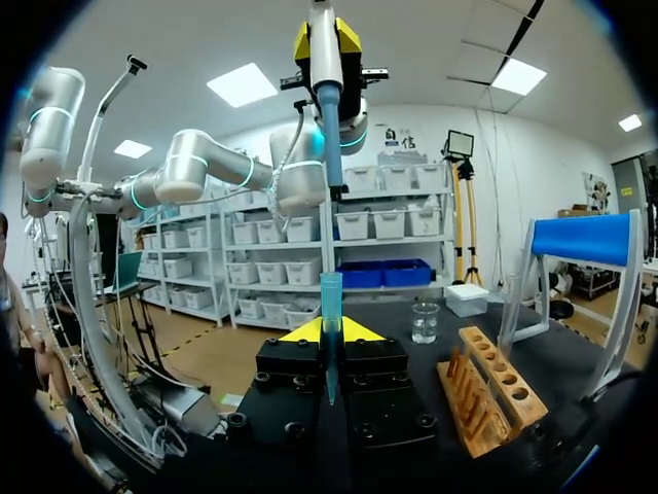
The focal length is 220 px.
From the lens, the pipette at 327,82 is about 0.4ft away.
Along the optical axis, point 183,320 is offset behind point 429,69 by 2.4ft.
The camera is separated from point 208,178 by 7.0ft.
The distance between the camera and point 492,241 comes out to 6.9ft.
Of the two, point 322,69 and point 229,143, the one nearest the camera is point 322,69.
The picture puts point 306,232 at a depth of 6.7ft.
